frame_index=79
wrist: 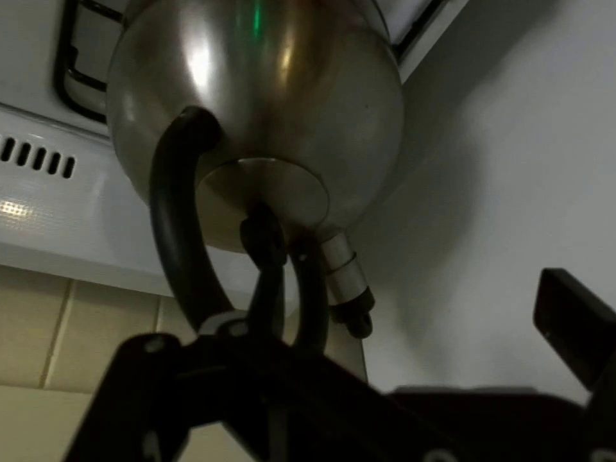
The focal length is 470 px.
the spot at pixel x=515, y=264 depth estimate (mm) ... 363
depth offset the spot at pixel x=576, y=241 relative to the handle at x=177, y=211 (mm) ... 139
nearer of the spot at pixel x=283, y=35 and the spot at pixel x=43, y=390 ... spot at pixel x=283, y=35
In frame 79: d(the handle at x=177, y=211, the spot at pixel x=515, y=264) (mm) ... 279
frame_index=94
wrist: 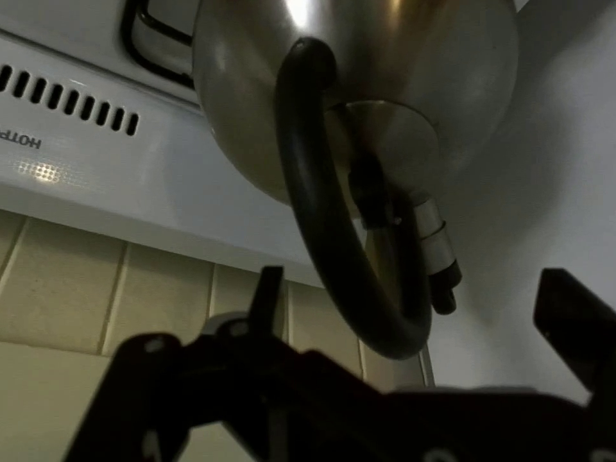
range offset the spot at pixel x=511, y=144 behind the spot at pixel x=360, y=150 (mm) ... 206
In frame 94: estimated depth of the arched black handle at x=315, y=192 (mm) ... 151
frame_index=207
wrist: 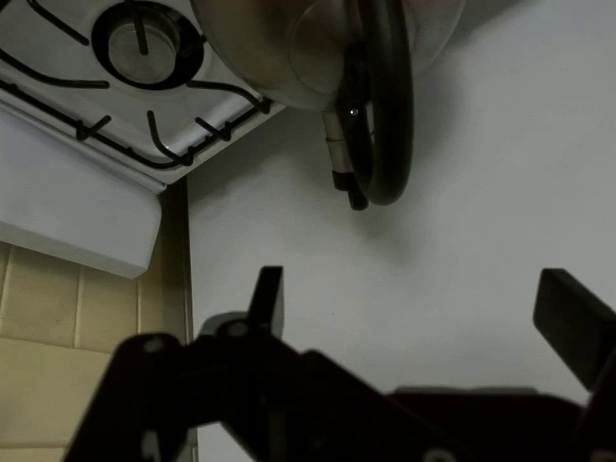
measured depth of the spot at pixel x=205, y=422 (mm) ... 116
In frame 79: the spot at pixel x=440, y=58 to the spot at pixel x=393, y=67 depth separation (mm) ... 210
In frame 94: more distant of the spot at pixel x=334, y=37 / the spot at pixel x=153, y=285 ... spot at pixel x=153, y=285
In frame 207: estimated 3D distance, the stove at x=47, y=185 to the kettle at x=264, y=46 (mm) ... 325
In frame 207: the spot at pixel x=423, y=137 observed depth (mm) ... 515
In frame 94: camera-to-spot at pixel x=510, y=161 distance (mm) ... 428
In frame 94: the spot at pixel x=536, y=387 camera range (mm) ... 358
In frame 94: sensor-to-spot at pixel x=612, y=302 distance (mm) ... 322
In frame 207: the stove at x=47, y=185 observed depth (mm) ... 486
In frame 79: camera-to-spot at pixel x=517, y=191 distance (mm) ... 377
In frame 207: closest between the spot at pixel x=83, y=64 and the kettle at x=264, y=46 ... kettle at x=264, y=46
